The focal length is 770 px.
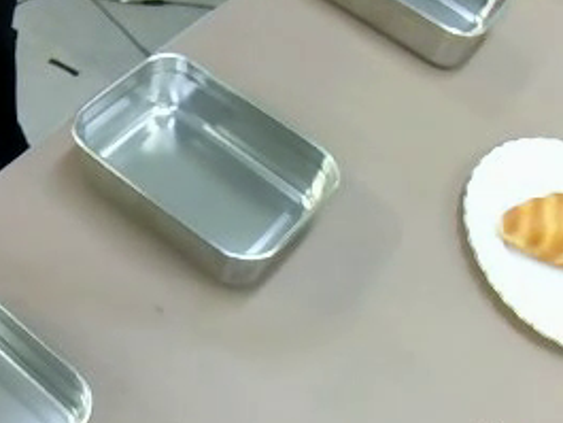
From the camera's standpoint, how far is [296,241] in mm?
601

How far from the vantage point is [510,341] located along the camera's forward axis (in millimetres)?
590

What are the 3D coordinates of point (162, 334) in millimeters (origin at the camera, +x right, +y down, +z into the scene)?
(-83, 86, 532)

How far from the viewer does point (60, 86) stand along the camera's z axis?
184.8 cm

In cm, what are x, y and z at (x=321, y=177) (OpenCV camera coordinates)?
(3.1, -2.6, 58.3)

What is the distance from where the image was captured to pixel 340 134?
26.68 inches

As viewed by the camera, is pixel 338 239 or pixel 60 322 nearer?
pixel 60 322

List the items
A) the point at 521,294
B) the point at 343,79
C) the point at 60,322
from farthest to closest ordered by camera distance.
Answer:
the point at 343,79 → the point at 521,294 → the point at 60,322

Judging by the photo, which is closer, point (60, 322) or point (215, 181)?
point (60, 322)

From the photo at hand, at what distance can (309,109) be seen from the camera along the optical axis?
68.8cm

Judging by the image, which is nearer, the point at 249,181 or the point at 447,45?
the point at 249,181

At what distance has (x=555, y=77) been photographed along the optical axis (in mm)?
799

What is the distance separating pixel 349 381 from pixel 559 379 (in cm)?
17.9

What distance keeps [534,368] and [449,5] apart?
41.9 centimetres

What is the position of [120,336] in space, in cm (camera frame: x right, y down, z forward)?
(-11.2, 8.7, 52.3)

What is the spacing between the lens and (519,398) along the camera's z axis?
0.562m

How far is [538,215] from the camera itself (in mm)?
625

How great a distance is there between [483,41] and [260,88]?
0.273m

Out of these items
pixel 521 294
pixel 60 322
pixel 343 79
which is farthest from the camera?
pixel 343 79

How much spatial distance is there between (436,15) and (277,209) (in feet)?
1.089

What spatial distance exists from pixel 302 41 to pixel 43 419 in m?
0.440

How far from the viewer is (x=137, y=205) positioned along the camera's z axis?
55.1 centimetres

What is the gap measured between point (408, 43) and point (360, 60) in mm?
57
